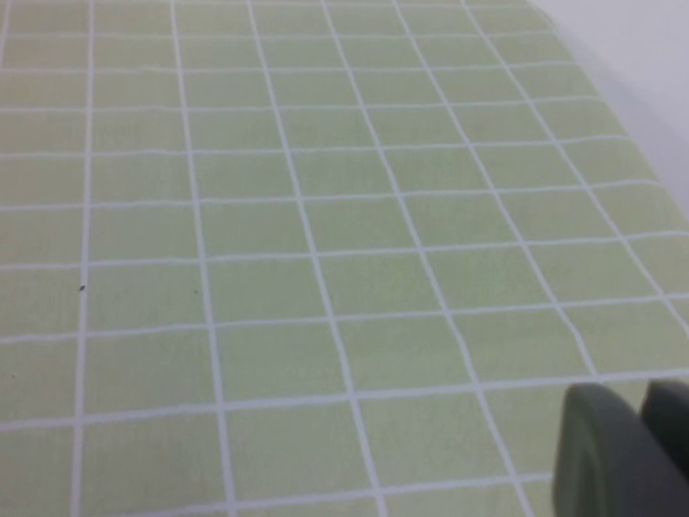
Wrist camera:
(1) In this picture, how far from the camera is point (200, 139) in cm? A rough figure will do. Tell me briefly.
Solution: It's roughly 42 cm from the lens.
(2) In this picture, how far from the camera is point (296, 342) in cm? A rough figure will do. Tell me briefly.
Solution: It's roughly 32 cm from the lens.
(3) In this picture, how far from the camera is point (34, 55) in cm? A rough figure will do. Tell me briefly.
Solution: It's roughly 46 cm from the lens.
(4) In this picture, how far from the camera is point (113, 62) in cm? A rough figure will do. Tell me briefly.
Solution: It's roughly 47 cm from the lens.
